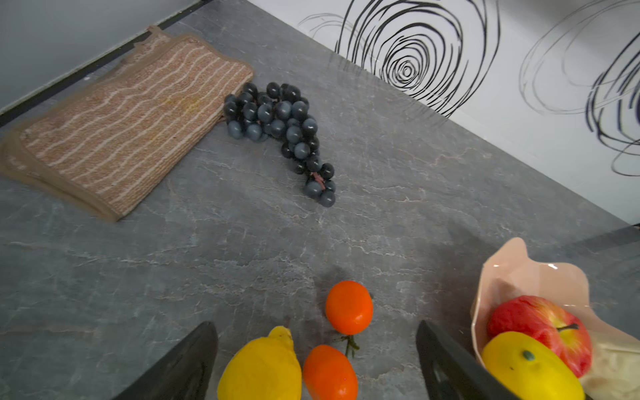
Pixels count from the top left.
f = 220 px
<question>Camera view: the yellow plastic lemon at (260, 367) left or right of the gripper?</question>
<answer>Left.</answer>
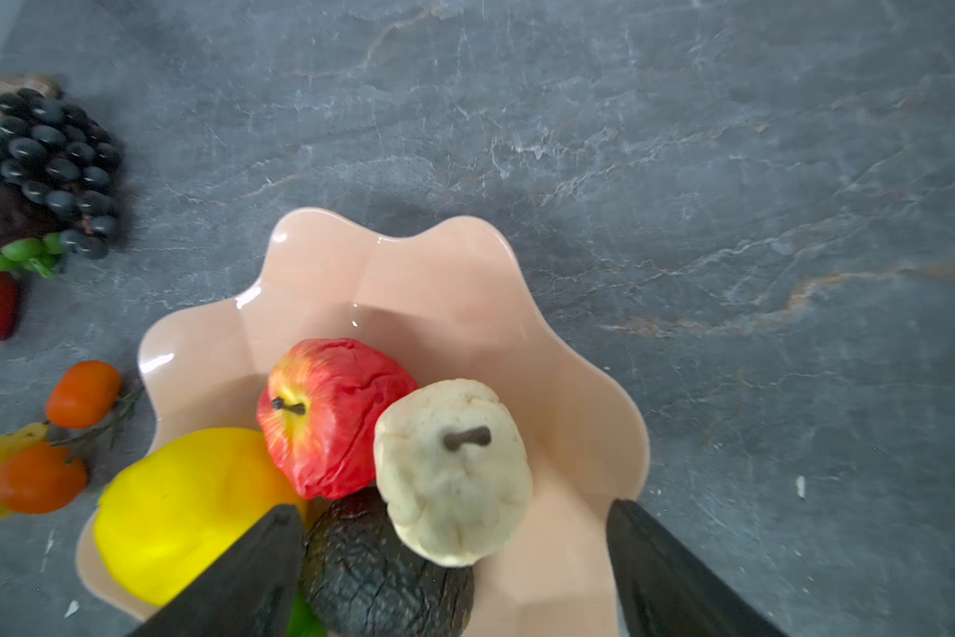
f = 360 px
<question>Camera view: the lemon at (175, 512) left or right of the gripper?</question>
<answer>Left.</answer>
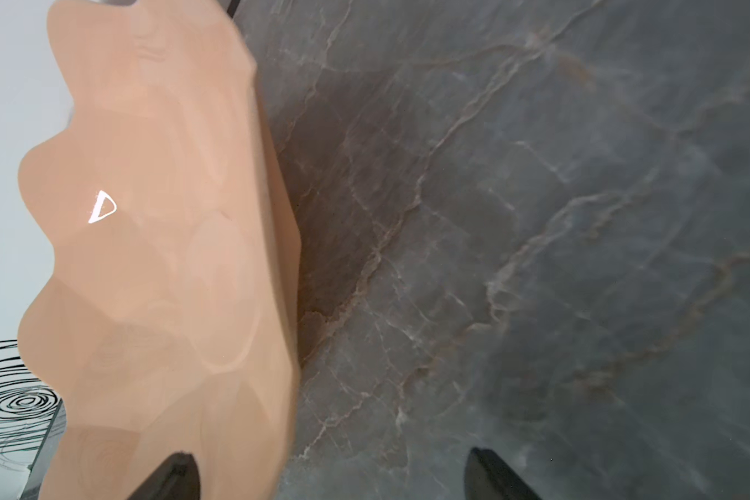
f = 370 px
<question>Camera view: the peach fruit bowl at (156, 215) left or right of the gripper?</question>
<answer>Left.</answer>
